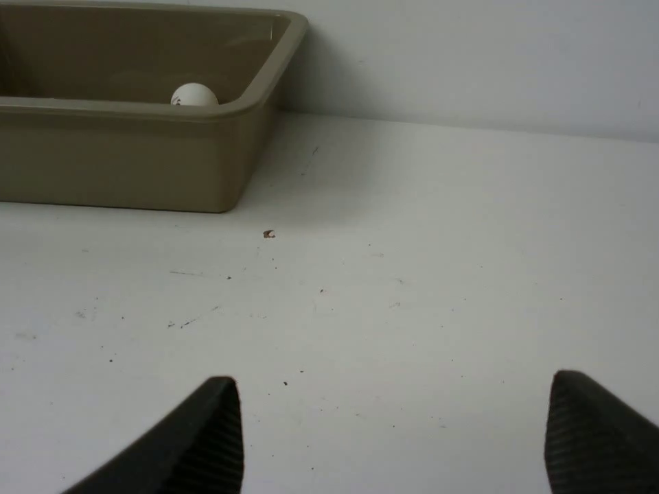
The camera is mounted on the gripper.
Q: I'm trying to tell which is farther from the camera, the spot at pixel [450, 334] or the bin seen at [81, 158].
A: the bin seen at [81, 158]
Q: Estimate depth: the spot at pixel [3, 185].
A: approx. 46.2 cm
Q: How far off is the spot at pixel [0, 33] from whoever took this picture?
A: approx. 58.4 cm
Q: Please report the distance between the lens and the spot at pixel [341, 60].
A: approx. 56.8 cm
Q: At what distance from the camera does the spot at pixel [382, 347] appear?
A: approx. 33.7 cm
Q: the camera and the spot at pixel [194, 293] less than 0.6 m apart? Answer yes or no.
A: yes
